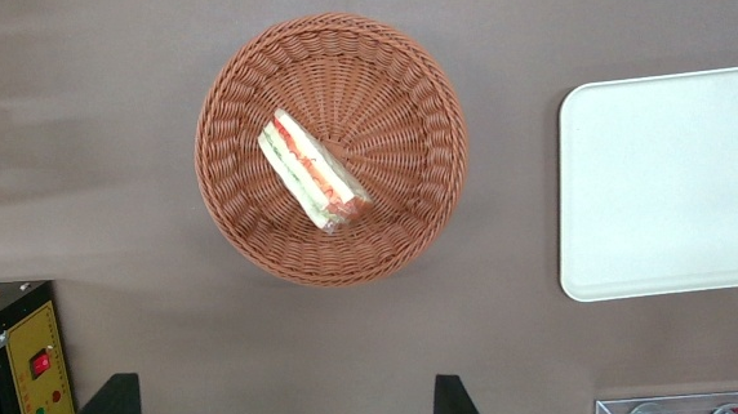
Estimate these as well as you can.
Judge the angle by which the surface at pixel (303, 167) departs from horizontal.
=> 41°
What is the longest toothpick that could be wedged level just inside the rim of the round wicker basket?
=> 28 centimeters
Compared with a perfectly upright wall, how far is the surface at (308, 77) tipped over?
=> 87°
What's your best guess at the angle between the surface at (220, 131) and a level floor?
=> 60°
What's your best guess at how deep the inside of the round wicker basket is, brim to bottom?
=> 5 centimeters
